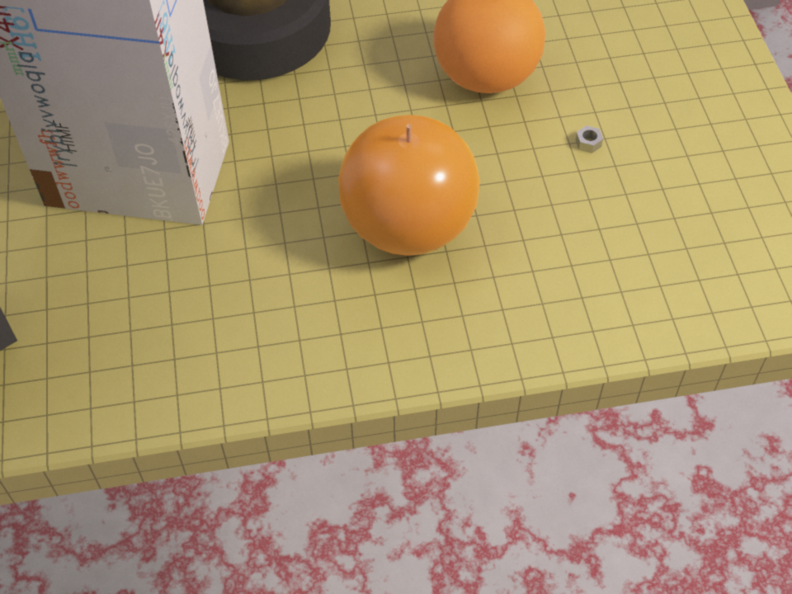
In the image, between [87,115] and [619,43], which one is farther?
[619,43]

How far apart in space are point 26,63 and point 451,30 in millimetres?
223

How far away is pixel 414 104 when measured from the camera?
2.148 feet

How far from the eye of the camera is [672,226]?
60.3 centimetres

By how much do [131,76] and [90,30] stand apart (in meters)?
0.029

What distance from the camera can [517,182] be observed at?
621 millimetres

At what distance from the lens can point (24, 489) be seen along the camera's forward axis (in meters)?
0.538

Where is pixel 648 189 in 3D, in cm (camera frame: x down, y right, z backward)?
(-5.7, 13.4, -61.8)

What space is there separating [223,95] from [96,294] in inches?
5.83

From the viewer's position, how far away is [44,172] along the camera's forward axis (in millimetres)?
590

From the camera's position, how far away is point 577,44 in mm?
681

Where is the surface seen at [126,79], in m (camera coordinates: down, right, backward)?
(-0.098, -0.122, -0.524)

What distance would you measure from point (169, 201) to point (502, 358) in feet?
0.617

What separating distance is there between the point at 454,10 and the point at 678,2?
162 mm

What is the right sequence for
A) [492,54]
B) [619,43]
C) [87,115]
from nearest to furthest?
[87,115] → [492,54] → [619,43]

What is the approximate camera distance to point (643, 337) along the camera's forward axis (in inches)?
22.20

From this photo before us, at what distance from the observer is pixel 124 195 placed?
595 mm

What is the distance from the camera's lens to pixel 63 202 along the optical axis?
0.608 m

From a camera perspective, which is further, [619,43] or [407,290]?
[619,43]

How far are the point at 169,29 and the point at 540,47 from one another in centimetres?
21.6

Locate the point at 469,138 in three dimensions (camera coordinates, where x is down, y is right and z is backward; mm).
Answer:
(-88, 40, -640)

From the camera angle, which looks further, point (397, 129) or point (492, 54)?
point (492, 54)

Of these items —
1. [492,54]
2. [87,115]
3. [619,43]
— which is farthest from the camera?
[619,43]
